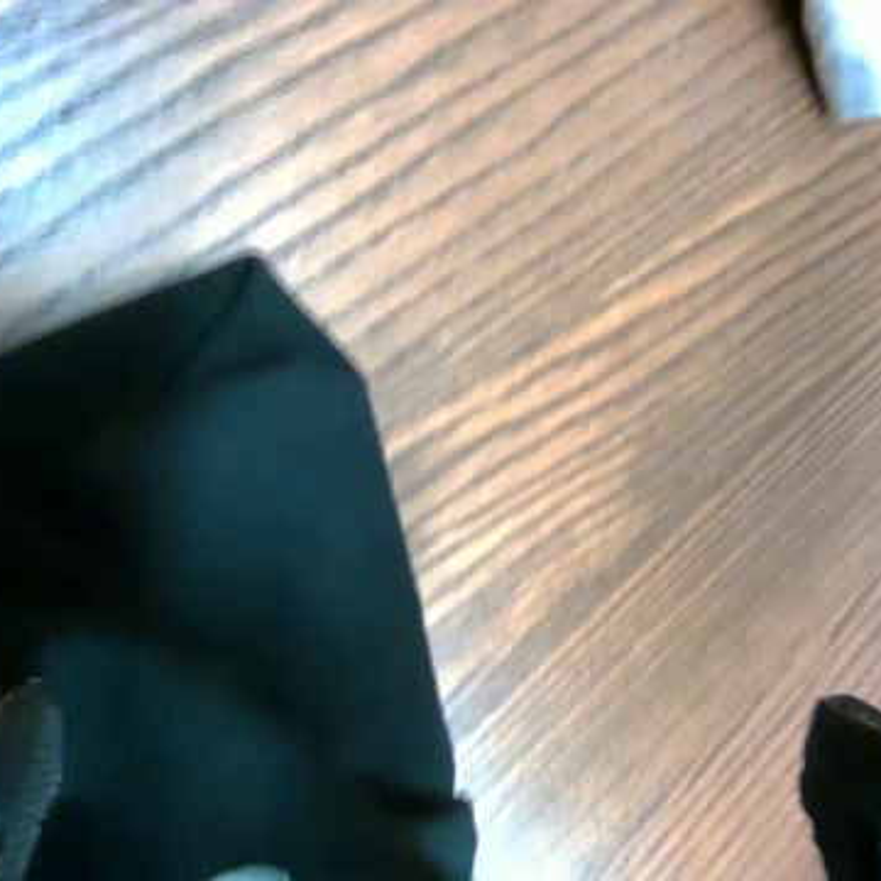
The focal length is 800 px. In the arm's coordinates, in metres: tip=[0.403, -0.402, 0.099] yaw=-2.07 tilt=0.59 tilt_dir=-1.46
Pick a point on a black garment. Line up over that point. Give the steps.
Black garment: at (99, 522)
Spot straight below the gripper: (230, 546)
Error right in the image: about -0.027 m
Error up in the image: about 0.008 m
Image right, in the arm's axes = (cos(yaw), sin(yaw)) = (cos(-2.07), sin(-2.07)) = (-0.479, -0.878)
Image up, in the arm's axes = (-sin(yaw), cos(yaw)) = (0.878, -0.479)
Move = error right * image right + error up * image up = -0.027 * (-0.479, -0.878) + 0.008 * (0.878, -0.479) = (0.020, 0.020) m
Target = tip + move = (0.403, -0.402) + (0.020, 0.020) = (0.423, -0.382) m
Distance to move = sqrt(0.020^2 + 0.020^2) = 0.028 m
Lined up to begin with (within 0.02 m)? 0.028 >= 0.02, so no
